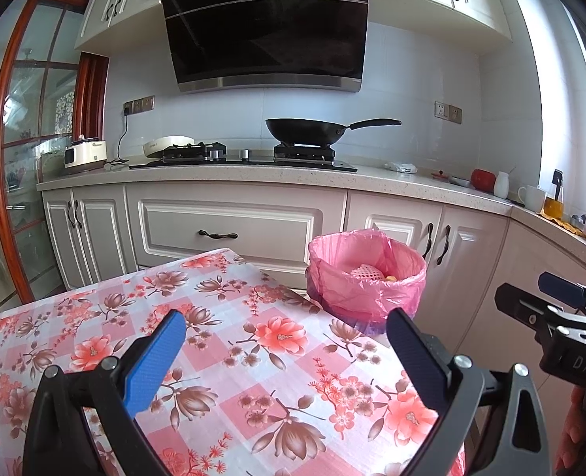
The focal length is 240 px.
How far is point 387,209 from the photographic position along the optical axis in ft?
2.07

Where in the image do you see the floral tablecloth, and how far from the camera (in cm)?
[224, 363], 27.4 cm

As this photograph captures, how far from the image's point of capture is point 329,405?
0.23 m

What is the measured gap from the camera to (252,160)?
711 mm

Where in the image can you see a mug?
(532,199)

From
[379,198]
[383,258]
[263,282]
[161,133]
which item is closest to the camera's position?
[263,282]

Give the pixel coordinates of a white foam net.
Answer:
(366, 274)

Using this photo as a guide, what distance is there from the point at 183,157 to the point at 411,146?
3.450 ft

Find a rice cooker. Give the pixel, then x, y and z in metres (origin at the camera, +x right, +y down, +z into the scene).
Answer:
(86, 153), at (-1.125, -0.472, 0.913)

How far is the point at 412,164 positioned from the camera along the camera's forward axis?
1.09 meters

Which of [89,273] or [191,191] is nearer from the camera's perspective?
[191,191]

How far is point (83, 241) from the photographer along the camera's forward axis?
31.83 inches

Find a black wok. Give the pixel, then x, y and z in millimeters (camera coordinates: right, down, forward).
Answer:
(307, 132), at (51, -356, 766)

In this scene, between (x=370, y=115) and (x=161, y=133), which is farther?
(x=161, y=133)

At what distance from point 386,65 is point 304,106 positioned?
1.597ft

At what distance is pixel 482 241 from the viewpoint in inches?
24.61

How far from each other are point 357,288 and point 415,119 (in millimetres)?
1068

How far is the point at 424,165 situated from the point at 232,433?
1.30 m

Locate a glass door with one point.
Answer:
(31, 142)

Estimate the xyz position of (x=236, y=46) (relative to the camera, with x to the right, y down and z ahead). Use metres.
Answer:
(-0.240, -0.853, 0.810)

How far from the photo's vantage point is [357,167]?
0.94m

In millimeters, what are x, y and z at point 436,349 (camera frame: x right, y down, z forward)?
(55, 42, 74)

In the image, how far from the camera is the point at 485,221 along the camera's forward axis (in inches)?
23.46
